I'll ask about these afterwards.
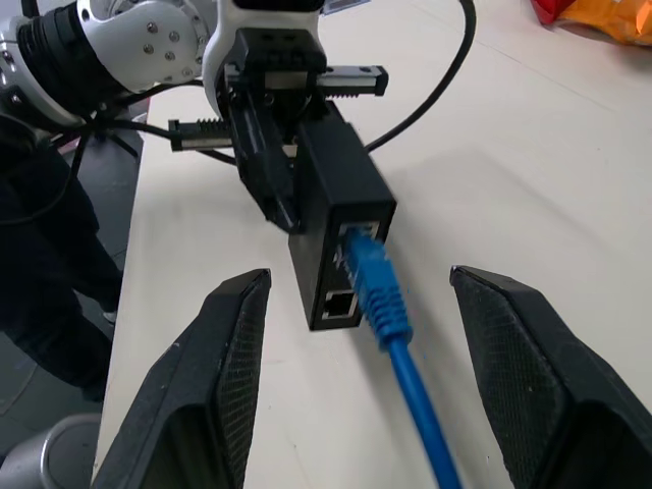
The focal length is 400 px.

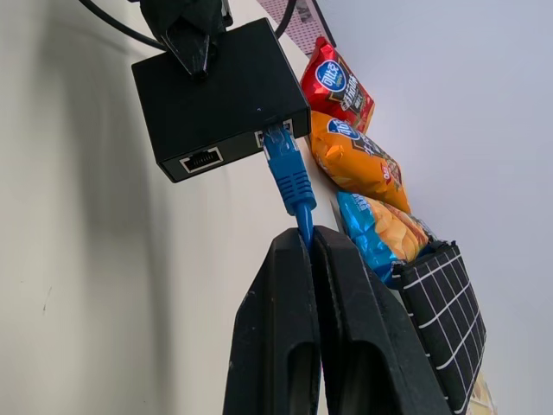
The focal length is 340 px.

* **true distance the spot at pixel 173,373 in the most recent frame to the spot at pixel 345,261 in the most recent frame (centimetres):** 13
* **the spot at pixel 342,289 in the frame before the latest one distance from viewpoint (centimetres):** 13
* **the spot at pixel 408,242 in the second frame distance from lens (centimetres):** 42
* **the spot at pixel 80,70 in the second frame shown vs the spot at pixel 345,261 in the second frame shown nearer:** spot at pixel 345,261 in the second frame shown
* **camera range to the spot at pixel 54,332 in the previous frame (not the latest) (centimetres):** 86
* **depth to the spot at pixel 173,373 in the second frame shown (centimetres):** 17
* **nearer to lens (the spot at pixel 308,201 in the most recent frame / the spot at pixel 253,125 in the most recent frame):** spot at pixel 308,201 in the most recent frame
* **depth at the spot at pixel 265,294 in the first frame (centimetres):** 11
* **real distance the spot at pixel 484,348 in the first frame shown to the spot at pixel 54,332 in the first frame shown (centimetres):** 100
